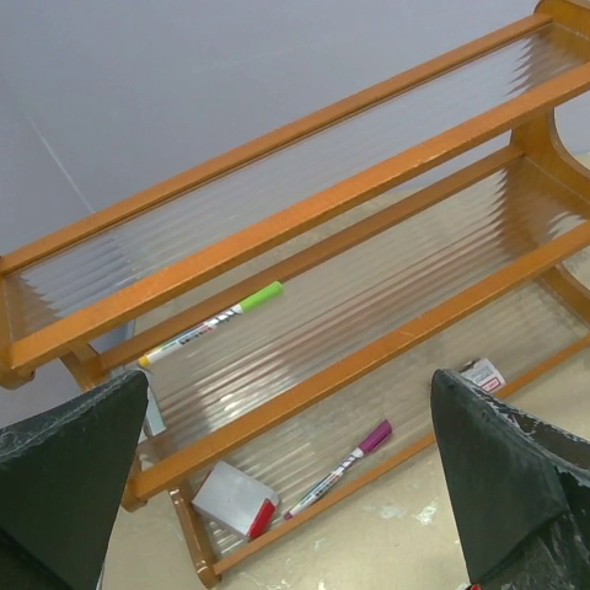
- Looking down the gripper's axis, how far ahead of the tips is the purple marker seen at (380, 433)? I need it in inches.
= 5.9
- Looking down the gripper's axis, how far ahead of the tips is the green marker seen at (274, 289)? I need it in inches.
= 8.7
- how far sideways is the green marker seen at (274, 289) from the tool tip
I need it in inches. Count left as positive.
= 1.1
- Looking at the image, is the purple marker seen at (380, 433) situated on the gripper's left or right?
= right
